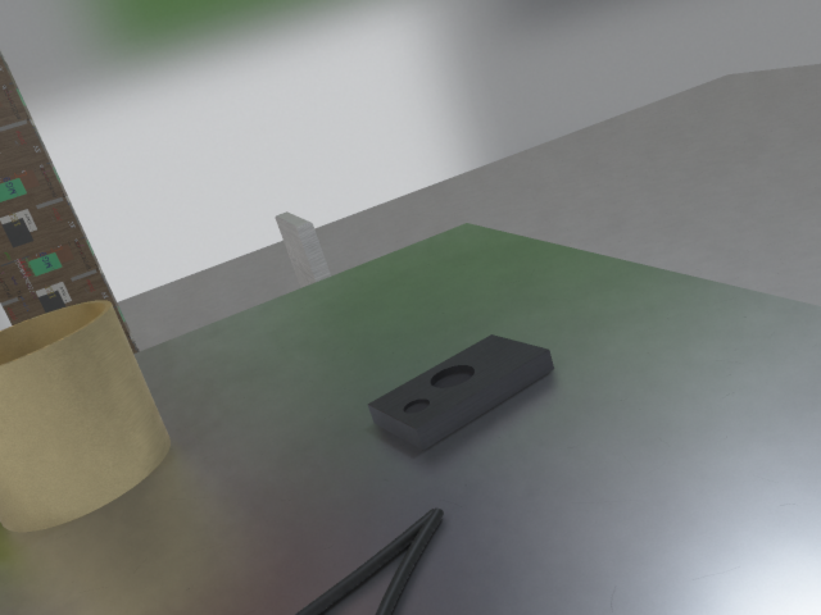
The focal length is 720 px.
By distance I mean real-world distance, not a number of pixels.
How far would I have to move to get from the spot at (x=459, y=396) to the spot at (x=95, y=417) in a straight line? 259 millimetres.
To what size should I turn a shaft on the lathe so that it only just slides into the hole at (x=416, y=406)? 19 millimetres.
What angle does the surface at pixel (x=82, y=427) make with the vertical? 1 deg.
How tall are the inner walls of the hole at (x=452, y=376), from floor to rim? 6 millimetres.
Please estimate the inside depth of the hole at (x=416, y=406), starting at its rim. 3 millimetres.
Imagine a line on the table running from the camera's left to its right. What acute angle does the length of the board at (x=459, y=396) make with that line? 33 deg.
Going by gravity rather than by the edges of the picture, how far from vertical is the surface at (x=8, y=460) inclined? 1 deg.
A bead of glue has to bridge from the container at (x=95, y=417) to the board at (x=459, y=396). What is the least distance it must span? 177 millimetres.
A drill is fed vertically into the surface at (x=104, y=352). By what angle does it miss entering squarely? 89 deg.
